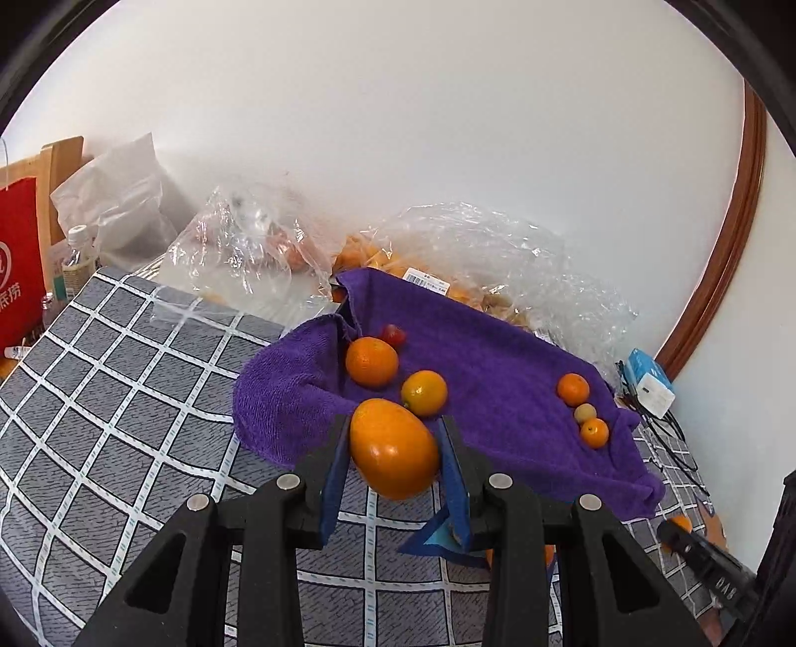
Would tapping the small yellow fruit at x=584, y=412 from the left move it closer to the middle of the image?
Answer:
No.
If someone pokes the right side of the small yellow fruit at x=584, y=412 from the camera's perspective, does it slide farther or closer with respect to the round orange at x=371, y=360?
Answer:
Closer.
